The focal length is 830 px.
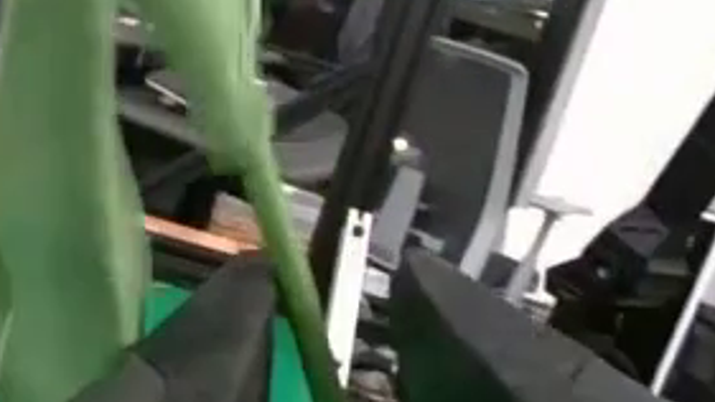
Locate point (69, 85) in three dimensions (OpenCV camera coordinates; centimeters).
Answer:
(-3.5, -1.4, 9.6)

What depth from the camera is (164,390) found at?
6.8cm

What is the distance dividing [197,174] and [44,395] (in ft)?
2.027

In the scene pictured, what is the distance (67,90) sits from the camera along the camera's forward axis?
0.316 ft

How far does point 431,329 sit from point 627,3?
10.126 ft

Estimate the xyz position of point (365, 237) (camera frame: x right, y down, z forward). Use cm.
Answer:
(0.4, 3.1, 71.1)

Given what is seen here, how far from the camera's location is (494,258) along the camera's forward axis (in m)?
2.195

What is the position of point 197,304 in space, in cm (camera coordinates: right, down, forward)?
(-1.7, 1.1, 8.8)

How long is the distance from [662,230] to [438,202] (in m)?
1.405

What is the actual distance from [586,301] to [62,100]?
72.5cm

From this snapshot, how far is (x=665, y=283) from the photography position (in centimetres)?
74.9

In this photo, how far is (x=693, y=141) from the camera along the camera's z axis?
730 millimetres

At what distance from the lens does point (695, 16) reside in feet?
9.637

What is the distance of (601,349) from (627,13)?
241.5 centimetres

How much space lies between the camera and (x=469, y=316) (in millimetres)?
87

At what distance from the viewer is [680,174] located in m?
0.733

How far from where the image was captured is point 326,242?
0.723 meters
